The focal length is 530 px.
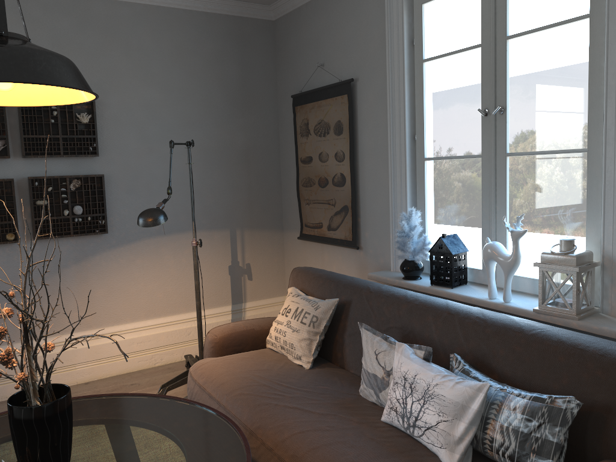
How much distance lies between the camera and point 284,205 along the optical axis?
450cm

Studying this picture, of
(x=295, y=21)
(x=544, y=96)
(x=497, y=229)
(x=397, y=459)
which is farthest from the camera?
(x=295, y=21)

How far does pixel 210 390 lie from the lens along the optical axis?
102 inches

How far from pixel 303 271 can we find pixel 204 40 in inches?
80.6

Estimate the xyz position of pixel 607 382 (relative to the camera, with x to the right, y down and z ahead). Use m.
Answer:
(0.91, 0.47, 1.62)

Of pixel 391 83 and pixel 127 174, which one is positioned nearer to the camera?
pixel 391 83

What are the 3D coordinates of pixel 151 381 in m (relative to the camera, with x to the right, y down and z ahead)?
(-1.09, 1.07, 3.72)

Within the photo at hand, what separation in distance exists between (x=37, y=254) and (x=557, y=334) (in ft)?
10.5

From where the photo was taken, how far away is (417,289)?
9.57 ft

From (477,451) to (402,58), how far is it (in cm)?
217

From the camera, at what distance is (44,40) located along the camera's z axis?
351 cm

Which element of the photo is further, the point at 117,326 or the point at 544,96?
the point at 117,326

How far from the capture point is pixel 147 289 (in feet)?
13.0

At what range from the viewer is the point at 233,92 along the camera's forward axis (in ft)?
13.9

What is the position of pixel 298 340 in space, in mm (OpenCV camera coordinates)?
(-48, 579, 2744)

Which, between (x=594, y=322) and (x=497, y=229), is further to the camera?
(x=497, y=229)

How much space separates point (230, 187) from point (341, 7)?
1.59 m

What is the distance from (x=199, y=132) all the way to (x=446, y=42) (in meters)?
2.01

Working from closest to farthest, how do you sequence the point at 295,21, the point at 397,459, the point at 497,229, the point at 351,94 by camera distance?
the point at 397,459
the point at 497,229
the point at 351,94
the point at 295,21

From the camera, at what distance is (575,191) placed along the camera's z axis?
2345 millimetres

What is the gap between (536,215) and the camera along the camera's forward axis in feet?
8.27

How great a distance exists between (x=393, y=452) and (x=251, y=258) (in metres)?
2.73

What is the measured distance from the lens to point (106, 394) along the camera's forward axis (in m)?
2.30
